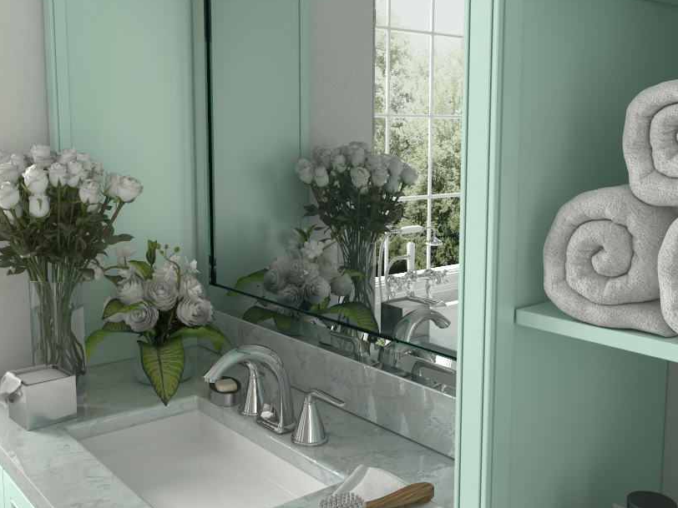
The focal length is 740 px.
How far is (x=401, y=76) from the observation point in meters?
1.56

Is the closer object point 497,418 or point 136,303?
point 497,418

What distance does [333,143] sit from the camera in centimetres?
176

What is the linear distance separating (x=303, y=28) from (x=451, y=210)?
642 millimetres

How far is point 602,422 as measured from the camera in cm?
108

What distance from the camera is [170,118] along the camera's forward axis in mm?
2197

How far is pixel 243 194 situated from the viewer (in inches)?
82.3

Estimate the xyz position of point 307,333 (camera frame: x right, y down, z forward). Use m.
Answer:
(-0.08, 0.20, 1.89)

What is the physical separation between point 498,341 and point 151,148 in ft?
5.03

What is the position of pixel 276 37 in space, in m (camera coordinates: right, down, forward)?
(-0.16, -0.56, 1.89)

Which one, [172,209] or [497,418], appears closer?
[497,418]

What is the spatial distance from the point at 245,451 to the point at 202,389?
10.3 inches

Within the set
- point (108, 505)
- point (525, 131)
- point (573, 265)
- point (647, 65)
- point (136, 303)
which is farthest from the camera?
point (136, 303)

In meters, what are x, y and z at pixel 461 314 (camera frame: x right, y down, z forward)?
(0.15, 0.07, 0.92)

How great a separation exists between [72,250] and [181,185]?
52cm

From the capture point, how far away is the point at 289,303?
197 centimetres

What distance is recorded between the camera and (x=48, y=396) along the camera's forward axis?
170cm

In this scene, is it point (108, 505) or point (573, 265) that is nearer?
point (573, 265)

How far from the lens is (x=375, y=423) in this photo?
1726 mm

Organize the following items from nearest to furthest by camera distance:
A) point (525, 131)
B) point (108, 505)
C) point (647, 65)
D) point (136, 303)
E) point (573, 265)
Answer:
point (573, 265) → point (525, 131) → point (647, 65) → point (108, 505) → point (136, 303)

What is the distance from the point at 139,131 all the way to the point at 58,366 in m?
0.73

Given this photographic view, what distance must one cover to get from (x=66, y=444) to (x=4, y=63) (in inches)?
40.2

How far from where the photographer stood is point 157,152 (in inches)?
86.0
